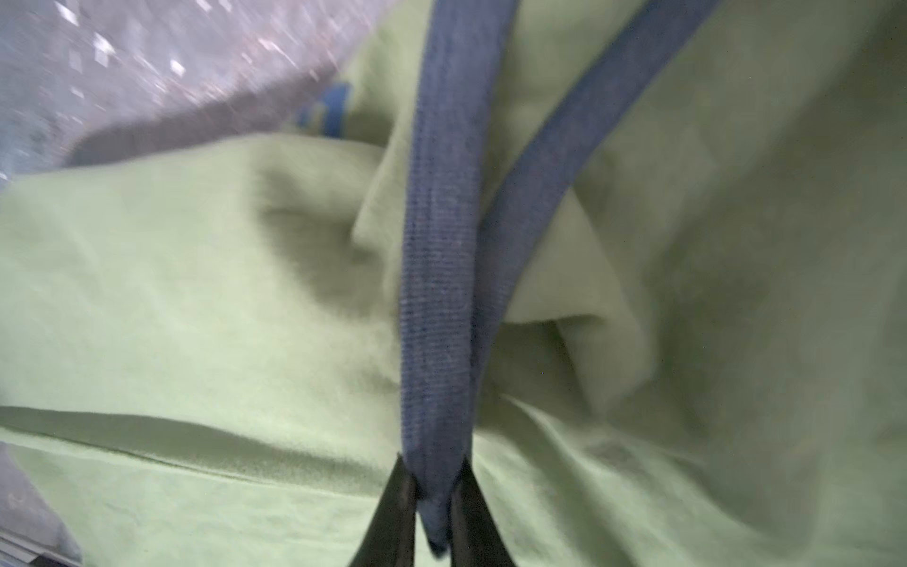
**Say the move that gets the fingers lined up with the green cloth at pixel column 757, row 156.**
right by 78mm; up by 79mm

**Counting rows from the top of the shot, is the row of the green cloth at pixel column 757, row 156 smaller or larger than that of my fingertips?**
smaller

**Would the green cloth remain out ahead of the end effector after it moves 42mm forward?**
no

